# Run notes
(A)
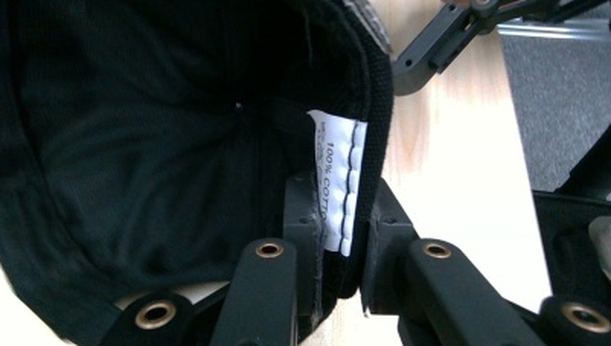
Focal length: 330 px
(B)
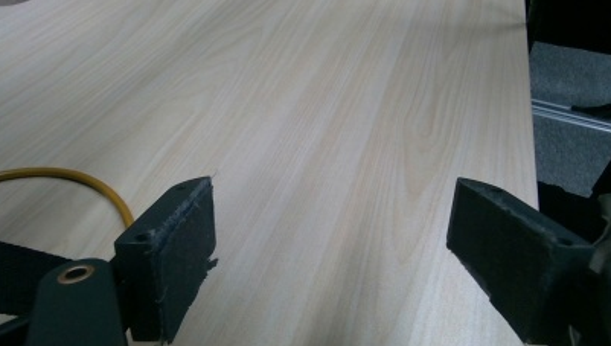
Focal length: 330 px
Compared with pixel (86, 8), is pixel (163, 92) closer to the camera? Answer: Yes
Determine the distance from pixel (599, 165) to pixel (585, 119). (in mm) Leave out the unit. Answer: 238
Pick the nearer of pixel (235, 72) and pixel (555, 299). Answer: pixel (555, 299)
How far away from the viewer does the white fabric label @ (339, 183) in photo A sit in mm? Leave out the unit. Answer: 81
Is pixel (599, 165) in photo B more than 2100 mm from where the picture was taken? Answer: No
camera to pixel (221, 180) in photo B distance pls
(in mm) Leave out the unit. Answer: 202
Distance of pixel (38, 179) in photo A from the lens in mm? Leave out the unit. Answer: 177
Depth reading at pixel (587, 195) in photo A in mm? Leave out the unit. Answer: 424
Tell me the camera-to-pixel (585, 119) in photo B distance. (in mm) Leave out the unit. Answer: 1243
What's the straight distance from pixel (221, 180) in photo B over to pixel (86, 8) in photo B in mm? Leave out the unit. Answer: 279
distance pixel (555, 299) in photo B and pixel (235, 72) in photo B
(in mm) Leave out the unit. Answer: 255
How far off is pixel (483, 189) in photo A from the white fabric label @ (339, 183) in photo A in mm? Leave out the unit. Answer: 145
